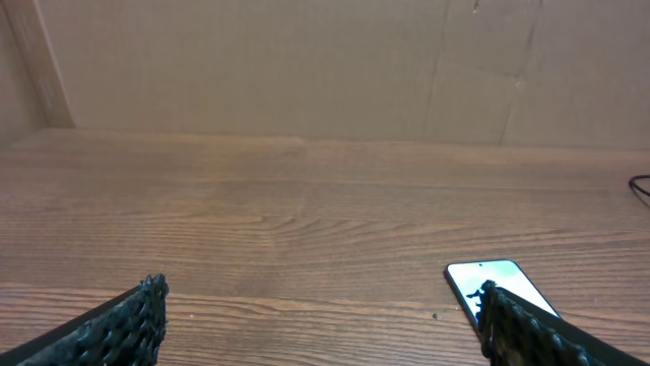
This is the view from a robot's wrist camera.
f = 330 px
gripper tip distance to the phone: 26.9 cm.
